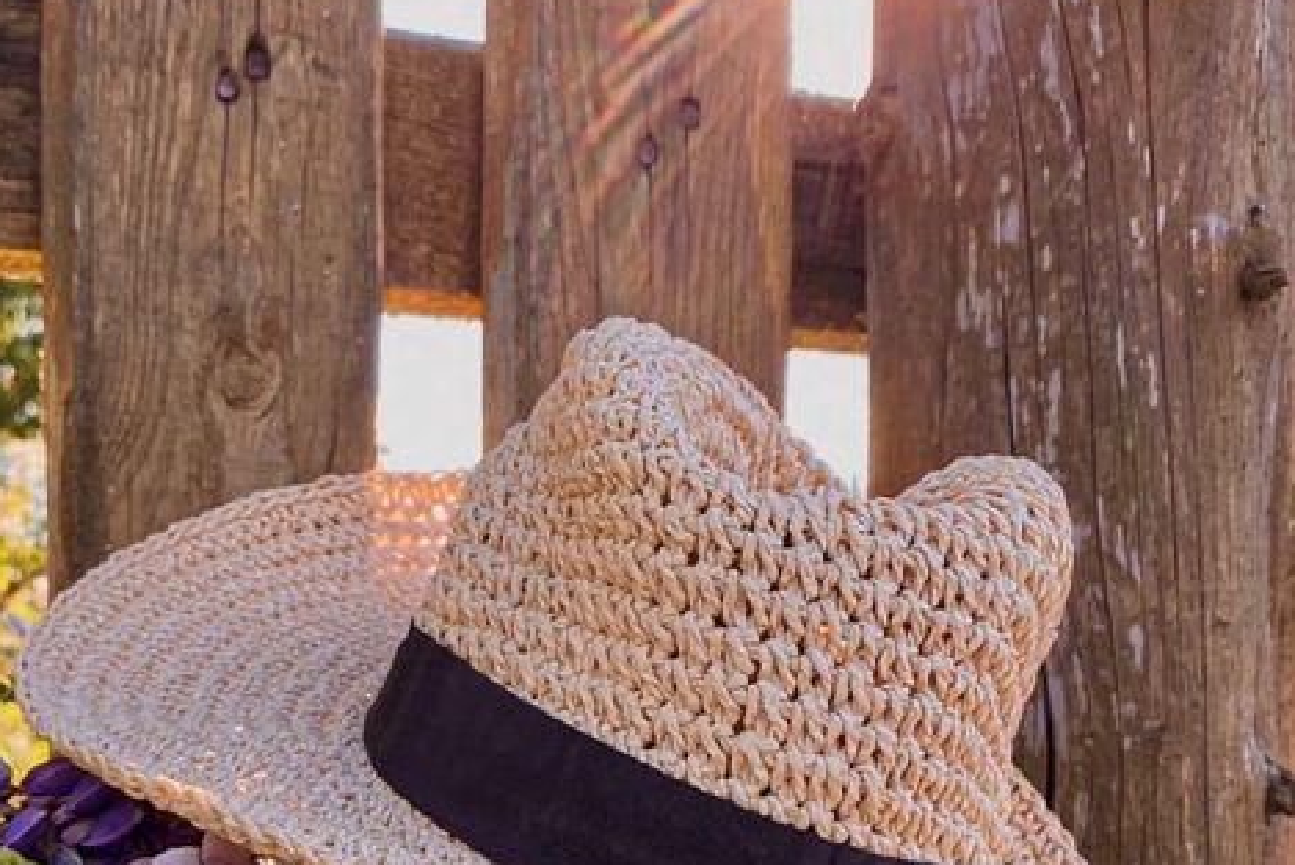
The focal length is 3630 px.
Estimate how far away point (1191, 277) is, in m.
1.307
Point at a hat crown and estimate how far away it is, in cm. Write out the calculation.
Pixel: (760, 603)
Edges: (470, 479), (1017, 711)
Apparent size = √((1017 − 470)² + (711 − 479)²) = 594 px
Real size ≈ 16.1 cm
Depth = focal length × real size / apparent size = 3630 × 16.1 / 594 = 98.4 cm
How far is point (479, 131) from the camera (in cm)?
132.2
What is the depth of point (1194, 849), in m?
1.310
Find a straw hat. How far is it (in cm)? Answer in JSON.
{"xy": [688, 772], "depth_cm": 97.6}
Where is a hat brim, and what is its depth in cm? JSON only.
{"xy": [299, 783], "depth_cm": 99.9}
